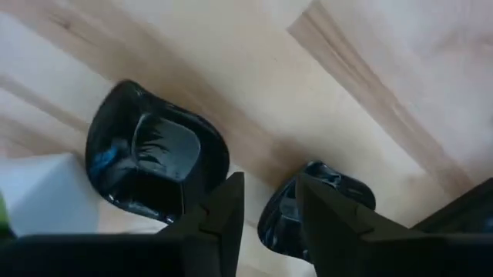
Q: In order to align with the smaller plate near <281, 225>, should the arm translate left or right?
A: right
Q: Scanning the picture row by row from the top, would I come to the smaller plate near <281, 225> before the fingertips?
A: no
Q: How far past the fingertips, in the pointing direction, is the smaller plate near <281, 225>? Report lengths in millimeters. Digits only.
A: 54
